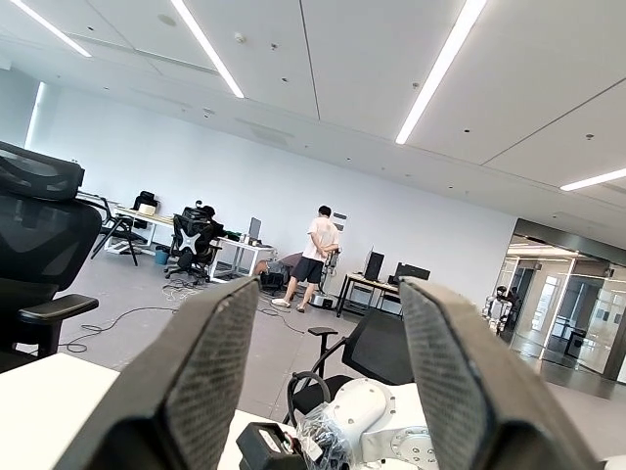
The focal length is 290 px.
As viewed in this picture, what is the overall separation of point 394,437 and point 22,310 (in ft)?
3.554

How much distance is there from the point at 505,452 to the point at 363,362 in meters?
1.526

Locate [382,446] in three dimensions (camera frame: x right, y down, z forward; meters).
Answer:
(0.054, 0.170, 0.269)

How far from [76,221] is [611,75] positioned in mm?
2963

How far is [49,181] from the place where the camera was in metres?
1.025

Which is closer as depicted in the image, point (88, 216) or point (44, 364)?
point (44, 364)

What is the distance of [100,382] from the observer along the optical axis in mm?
525

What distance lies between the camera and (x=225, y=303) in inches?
2.87

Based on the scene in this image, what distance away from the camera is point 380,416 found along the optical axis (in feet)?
0.902

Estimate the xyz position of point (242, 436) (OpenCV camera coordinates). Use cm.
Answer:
(-6.3, 13.7, 23.0)

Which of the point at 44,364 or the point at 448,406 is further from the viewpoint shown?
the point at 44,364

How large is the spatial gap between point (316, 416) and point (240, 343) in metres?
0.244

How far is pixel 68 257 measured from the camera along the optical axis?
1.090 m

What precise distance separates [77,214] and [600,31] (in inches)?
104.74

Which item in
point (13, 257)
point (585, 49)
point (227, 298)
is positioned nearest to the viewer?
point (227, 298)

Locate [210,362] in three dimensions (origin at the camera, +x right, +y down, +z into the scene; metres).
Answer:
(-0.025, 0.023, 0.065)

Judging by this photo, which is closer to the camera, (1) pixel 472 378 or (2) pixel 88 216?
(1) pixel 472 378

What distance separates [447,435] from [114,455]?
0.065 meters

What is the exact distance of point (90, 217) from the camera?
1113mm

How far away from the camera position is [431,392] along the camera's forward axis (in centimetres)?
7.4

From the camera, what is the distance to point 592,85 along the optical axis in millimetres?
1920

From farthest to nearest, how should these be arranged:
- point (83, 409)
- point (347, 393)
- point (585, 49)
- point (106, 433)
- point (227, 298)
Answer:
point (585, 49), point (83, 409), point (347, 393), point (227, 298), point (106, 433)

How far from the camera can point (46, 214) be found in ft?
3.369
